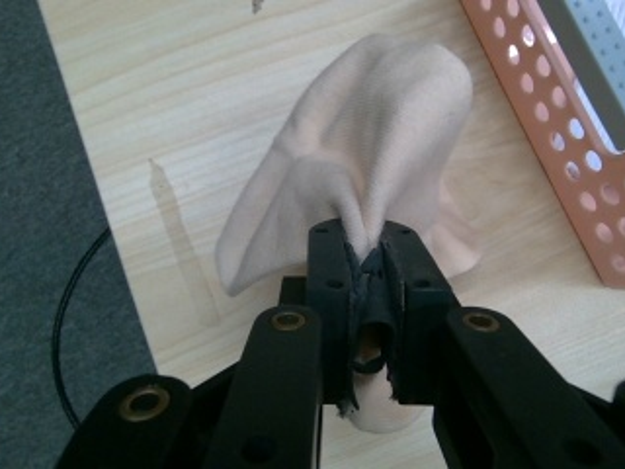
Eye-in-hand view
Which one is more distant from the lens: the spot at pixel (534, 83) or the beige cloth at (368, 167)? the spot at pixel (534, 83)
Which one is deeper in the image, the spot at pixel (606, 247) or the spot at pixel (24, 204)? the spot at pixel (24, 204)
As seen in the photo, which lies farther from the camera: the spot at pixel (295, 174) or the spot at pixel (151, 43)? the spot at pixel (151, 43)
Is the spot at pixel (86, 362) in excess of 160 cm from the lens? no
